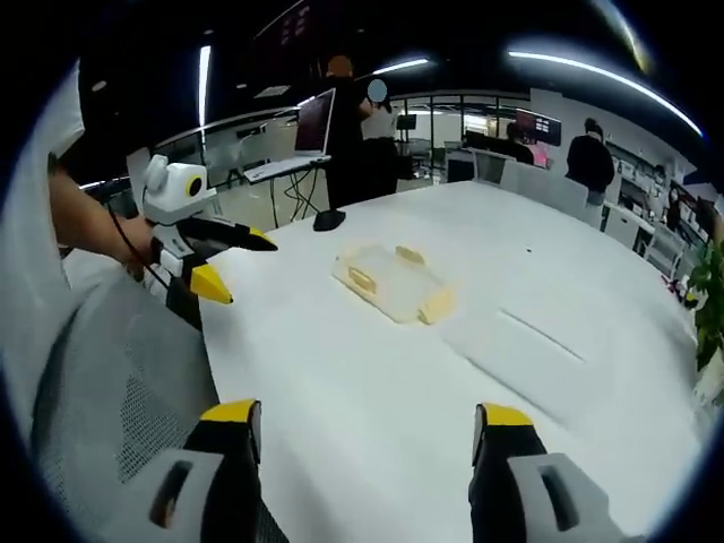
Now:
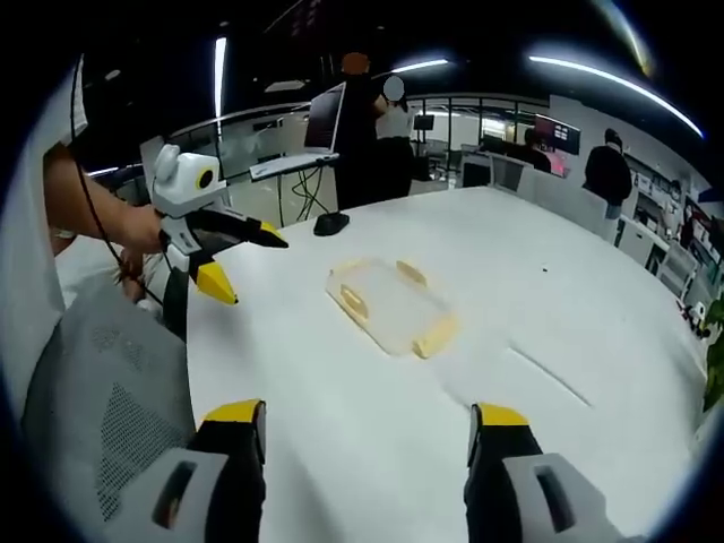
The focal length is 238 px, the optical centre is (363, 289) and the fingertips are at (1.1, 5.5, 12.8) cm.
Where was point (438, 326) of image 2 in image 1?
[438, 298]
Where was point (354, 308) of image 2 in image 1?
[363, 286]
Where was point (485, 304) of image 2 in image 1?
[479, 280]
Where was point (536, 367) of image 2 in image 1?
[529, 330]
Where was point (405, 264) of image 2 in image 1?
[404, 248]
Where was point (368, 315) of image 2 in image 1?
[375, 291]
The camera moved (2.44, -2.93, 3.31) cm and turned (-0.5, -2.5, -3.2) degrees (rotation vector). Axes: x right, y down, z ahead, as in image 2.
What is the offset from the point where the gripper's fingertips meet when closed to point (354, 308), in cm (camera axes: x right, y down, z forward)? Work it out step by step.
Match in image 1: (363, 286)
Lens distortion: small
Corrected for the turn = (363, 286) rotated by (0.5, 2.5, 3.2) degrees = (374, 284)
Parallax in y = 284 − 308 = -24 px
Pixels from centre = 284 − 289 = -5 px
Depth = (focal length × move down − pixels from centre × move ahead) / parallax = (238 × (-2.93) − (-5) × 3.31) / (-24) = (-697.34 − (-16.55)) / (-24) = -680.79 / (-24) = 28.4 cm
Right of the camera = (x − centre x) × depth / focal length = (354 − 363) × 28.4 / 238 = -1.1 cm
Down from the camera = (y − centre y) × depth / focal length = (308 − 289) × 28.4 / 238 = 2.3 cm
From the fingertips = (right, down, depth) − fingertips = (-1.1, 2.3, 28.4) − (1.1, 5.5, 12.8) = (-2.2, -3.2, 15.6) cm
Is that point where the fingertips would close? no
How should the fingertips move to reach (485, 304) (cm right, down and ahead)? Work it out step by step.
Match in image 1: (479, 280)
Lens distortion: too large to triangulate
Depth ≈ 30.3 cm
Right of the camera ≈ 17.2 cm
Down from the camera ≈ 2.2 cm
From the fingertips = (right, down, depth) − fingertips = (17.2, 2.2, 30.3) − (1.1, 5.5, 12.8) = (16.1, -3.3, 17.5) cm
Is that point where the fingertips would close? no
